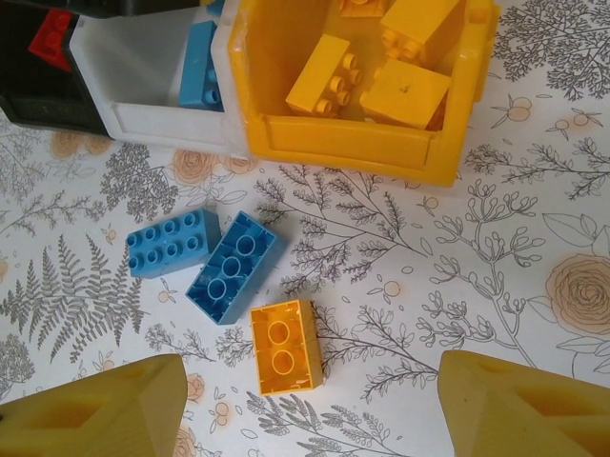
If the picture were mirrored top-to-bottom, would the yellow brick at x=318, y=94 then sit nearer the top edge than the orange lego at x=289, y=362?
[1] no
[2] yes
1
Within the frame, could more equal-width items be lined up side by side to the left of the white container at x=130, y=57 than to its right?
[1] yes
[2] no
2
